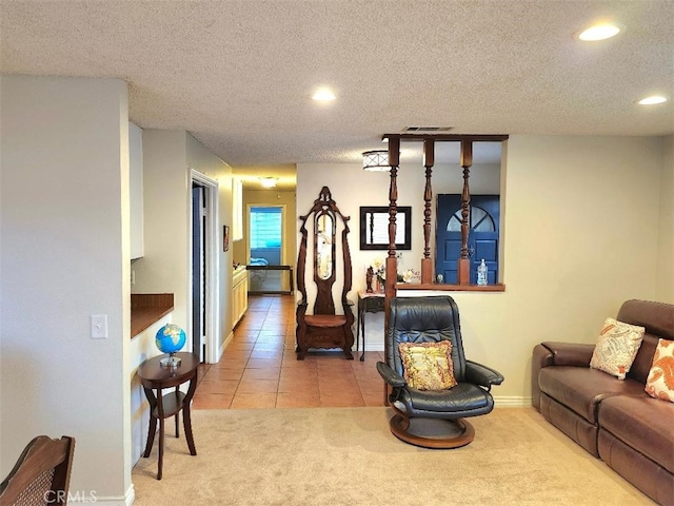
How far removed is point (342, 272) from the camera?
6105 millimetres

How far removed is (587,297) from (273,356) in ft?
11.6

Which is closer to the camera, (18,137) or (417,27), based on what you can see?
(417,27)

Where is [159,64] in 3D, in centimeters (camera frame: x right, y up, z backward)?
(-89, 95, -233)

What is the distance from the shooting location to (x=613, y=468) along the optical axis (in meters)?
3.02

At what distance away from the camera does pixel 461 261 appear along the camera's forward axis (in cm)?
423

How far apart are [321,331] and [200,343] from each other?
4.71 feet

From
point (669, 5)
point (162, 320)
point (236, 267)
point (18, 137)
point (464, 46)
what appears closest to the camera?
point (669, 5)

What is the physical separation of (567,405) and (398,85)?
8.75 ft

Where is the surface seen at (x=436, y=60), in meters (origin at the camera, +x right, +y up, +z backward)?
(0.48, 0.93, -2.24)

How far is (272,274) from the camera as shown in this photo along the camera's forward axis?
10867 millimetres

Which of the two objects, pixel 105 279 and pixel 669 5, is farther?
pixel 105 279

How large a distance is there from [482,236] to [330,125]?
325cm

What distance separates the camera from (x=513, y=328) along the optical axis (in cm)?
419

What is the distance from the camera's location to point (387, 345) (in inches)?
152

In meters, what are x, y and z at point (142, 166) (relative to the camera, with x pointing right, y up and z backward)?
(-1.65, 0.74, -3.91)

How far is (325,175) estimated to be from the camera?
19.9ft

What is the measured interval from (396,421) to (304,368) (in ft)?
5.81

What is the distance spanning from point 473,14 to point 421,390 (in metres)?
2.68

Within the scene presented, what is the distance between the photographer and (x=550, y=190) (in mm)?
4164

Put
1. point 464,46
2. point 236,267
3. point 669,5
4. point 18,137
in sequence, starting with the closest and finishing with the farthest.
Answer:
point 669,5
point 464,46
point 18,137
point 236,267

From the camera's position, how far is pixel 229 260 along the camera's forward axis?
21.2 ft

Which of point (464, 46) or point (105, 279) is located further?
point (105, 279)
